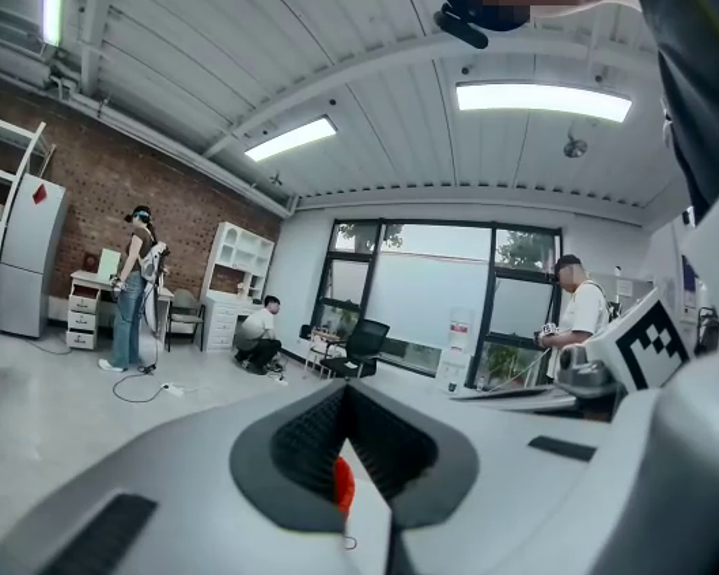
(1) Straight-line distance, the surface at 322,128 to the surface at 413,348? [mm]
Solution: Around 2708 millimetres.
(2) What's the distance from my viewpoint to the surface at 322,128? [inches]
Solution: Around 55.4 inches.
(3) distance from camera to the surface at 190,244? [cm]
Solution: Around 231.0 centimetres.
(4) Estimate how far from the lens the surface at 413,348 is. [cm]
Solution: Around 270.3 centimetres.
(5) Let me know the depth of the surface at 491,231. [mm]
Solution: Around 2441 millimetres.
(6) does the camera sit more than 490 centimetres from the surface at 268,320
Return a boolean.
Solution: False
